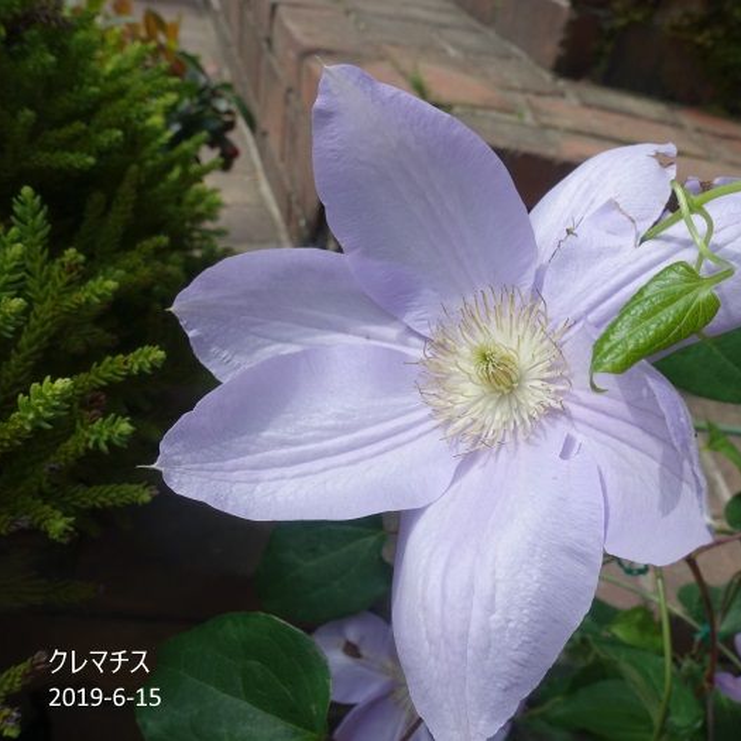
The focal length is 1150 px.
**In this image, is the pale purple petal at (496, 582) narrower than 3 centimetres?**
Nope.

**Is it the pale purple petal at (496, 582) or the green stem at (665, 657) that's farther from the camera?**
The green stem is deeper.

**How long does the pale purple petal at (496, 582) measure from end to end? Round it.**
I'd put the pale purple petal at (496, 582) at 8 centimetres.

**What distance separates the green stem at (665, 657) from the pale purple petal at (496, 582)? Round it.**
Somewhere around 10 centimetres.

